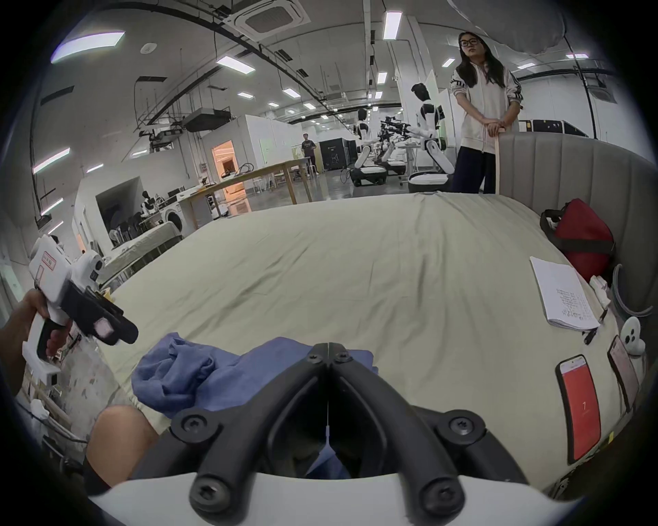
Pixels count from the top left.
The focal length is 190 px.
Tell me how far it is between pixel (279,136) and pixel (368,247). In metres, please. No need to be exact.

Roughly 7.95 metres in a straight line.

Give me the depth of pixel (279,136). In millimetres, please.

Looks like 6392 millimetres.

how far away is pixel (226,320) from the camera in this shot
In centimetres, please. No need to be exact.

Close to 34 centimetres.

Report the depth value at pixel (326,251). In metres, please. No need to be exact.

0.51 metres or so.

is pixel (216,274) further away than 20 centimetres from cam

Yes

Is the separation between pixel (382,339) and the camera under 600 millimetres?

Yes

